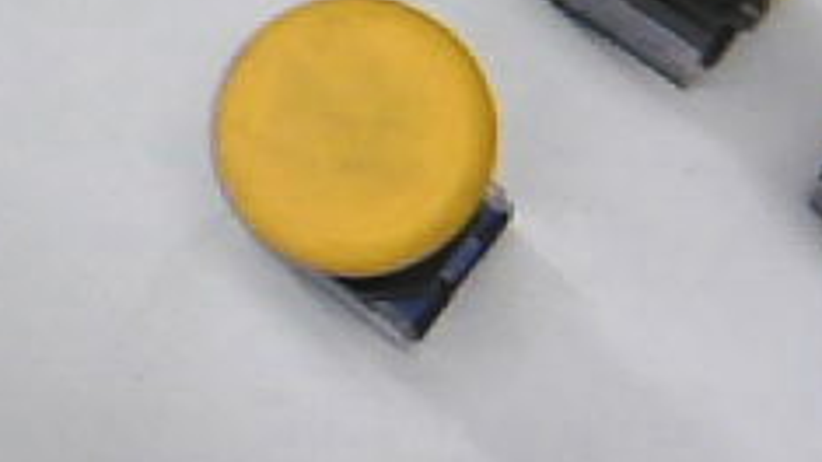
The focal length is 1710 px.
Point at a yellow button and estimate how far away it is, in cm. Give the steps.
Location: (351, 138)
Opposite edges: (215, 138), (494, 138)
Size in the image = 494 - 215 = 279 px
True size ≈ 3.7 cm
Depth = focal length · true size / size in the image = 1710 · 3.7 / 279 = 22.7 cm
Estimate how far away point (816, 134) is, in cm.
30.7
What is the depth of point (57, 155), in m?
0.30
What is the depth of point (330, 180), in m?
0.23
